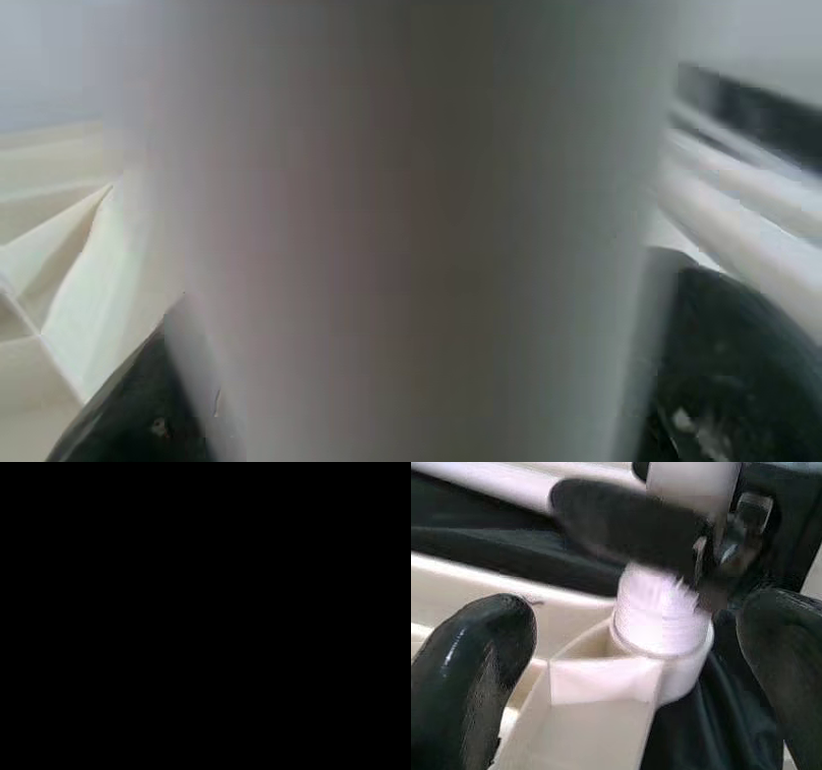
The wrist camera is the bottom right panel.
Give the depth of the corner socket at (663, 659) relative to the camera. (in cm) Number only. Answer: 20.1
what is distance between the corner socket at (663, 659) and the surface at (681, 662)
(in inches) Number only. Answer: 0.4
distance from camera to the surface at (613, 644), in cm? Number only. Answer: 21.7
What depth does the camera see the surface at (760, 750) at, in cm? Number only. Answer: 21.9
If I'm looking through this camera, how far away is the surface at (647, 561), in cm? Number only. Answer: 13.6
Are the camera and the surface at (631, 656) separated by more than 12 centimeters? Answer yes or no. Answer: yes
